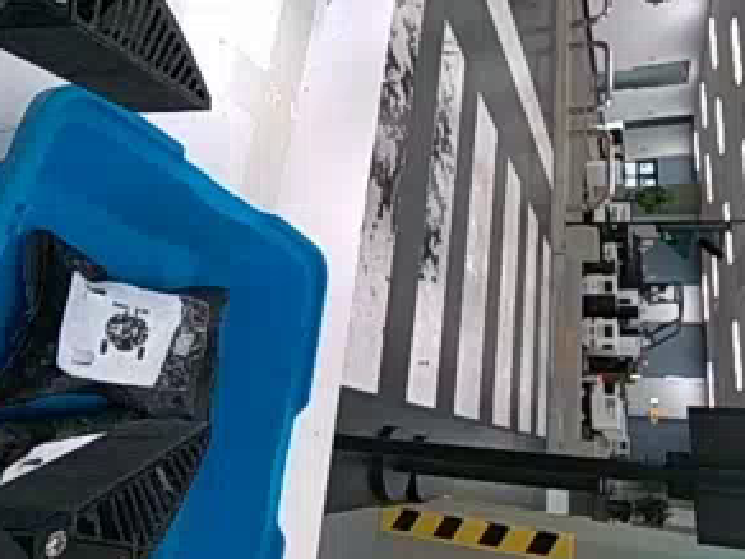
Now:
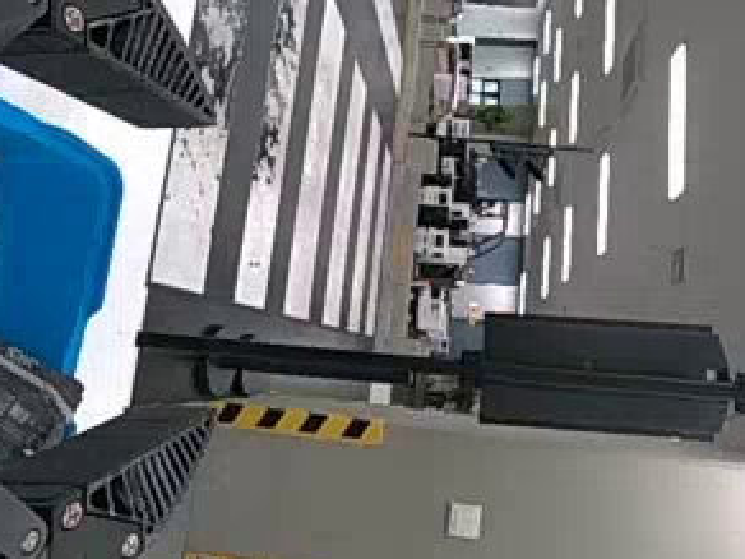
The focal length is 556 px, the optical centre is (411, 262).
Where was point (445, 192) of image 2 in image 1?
[609, 280]
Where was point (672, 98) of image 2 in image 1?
out of view
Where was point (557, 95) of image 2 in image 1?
[725, 167]
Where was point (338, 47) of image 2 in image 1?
[490, 148]
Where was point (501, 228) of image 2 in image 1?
[676, 314]
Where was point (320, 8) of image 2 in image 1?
[472, 115]
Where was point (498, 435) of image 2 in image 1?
[710, 556]
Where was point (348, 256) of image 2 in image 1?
[514, 352]
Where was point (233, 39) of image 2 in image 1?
[396, 150]
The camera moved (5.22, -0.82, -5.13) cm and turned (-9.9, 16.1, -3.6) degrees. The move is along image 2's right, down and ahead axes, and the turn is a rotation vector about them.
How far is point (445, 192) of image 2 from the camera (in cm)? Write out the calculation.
In image 1: (609, 280)
Lens distortion: small
With the camera's turn undone = (609, 280) rotated by (9.9, -16.1, 3.6) degrees = (447, 192)
Parallax in x = 447 - 445 = 2 px, too small to triangulate
Depth by eye ≈ 970.9 cm
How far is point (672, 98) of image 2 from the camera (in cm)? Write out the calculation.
In image 1: out of view, so can't triangulate
Depth by eye ≈ 475.1 cm
